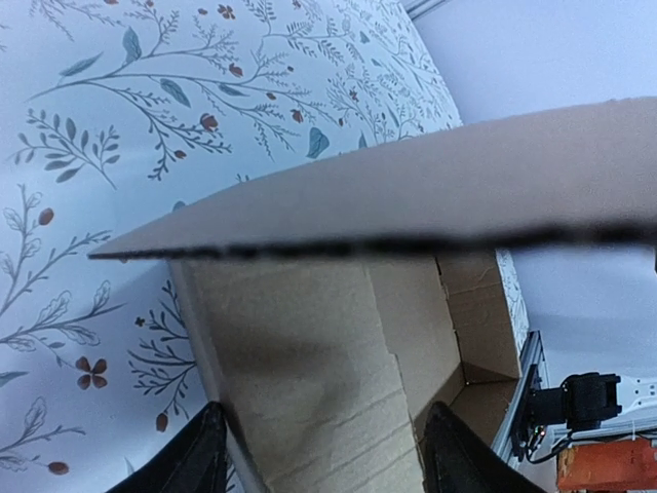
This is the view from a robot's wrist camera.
The distance from the camera to the surface at [391, 345] exceeds that to the surface at [43, 423] by 15.9 cm.
The distance from the camera to the surface at [179, 30] exceeds that to the surface at [83, 268] by 6.3 cm.
The distance from the camera to the surface at [244, 91] exceeds that to the surface at [193, 157] by 3.9 cm.
In this image, the depth of the surface at [114, 25] is roughly 14.9 cm.
From the surface at [43, 423] to the surface at [391, 345] it is 22.1 cm.
The distance separating the surface at [244, 91] and the surface at [83, 268] is roughly 15.0 cm.
